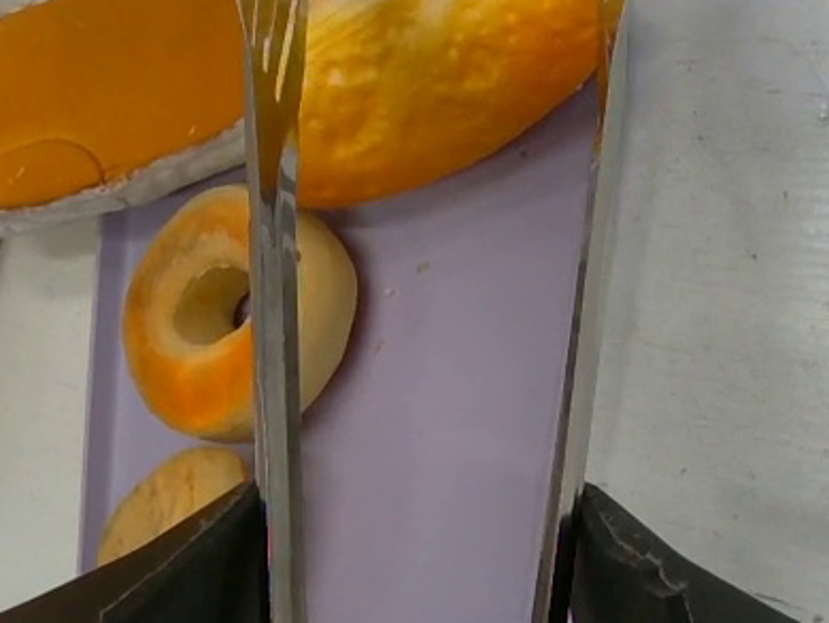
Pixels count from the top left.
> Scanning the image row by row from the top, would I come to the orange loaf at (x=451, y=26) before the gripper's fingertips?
Yes
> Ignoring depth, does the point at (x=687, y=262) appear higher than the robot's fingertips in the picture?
Yes
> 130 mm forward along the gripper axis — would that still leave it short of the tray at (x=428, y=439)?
No
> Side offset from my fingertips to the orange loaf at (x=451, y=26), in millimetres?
4 right
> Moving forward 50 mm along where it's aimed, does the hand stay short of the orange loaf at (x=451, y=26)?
Yes
